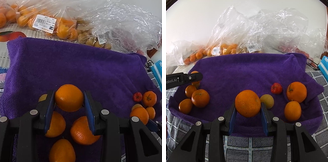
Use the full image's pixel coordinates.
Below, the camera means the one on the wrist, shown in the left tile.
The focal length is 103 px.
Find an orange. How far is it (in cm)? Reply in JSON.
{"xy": [69, 97], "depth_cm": 10.2}
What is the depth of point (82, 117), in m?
0.121
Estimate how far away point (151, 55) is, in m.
0.514
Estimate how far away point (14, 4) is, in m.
0.222
